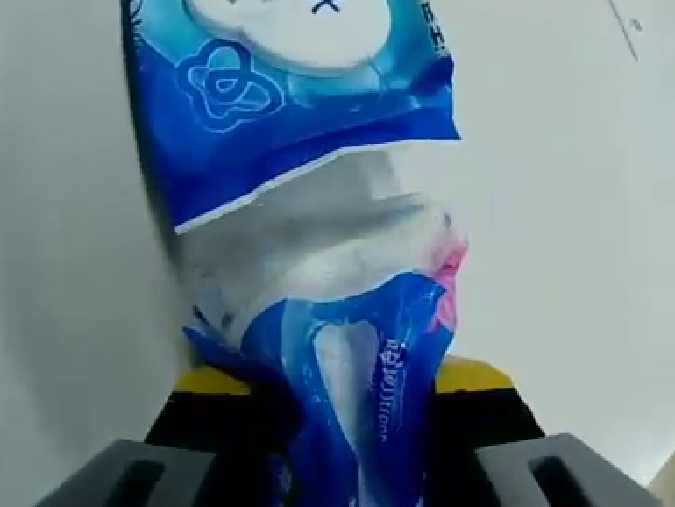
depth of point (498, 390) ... 0.085 m
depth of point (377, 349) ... 0.086 m
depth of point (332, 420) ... 0.081 m
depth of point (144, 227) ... 0.130 m
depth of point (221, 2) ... 0.096 m
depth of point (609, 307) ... 0.195 m
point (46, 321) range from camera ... 0.120 m
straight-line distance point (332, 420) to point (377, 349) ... 0.020 m
